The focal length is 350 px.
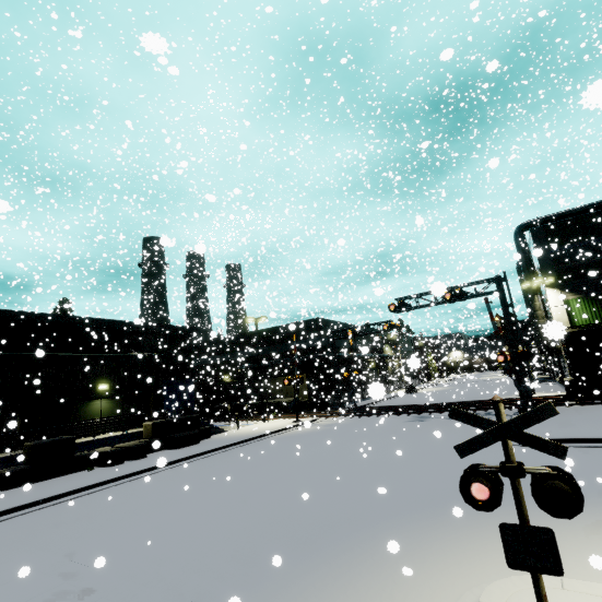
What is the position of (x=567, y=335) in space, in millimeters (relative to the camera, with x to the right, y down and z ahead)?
(19740, 2661, 26359)

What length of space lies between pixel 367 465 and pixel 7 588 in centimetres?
1143

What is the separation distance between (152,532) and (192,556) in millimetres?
2397

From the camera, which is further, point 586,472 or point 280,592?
point 586,472

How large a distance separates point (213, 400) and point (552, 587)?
4338 cm

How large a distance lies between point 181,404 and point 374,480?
2954cm

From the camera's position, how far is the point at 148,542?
28.2ft

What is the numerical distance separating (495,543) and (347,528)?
126 inches

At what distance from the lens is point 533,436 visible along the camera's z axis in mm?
3658

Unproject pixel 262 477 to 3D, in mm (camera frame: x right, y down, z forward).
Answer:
(-1567, 7211, 14112)

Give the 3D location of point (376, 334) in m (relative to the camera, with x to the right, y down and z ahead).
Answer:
(13.11, 6.08, 61.46)

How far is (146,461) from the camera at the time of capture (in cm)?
1886

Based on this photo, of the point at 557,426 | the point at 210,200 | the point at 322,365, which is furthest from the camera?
the point at 322,365

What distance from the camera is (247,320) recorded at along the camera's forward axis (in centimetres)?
3454

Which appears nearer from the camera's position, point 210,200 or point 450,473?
point 210,200

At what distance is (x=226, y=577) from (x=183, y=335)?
34.2 meters

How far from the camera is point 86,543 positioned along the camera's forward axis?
30.3 feet

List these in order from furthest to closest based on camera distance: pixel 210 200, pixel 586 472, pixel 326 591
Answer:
pixel 586 472
pixel 326 591
pixel 210 200

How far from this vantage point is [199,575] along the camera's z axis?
7.07 m

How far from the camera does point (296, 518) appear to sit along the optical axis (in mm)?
9569

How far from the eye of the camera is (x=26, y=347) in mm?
26012

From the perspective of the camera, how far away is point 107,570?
25.0ft

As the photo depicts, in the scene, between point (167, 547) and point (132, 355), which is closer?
point (167, 547)
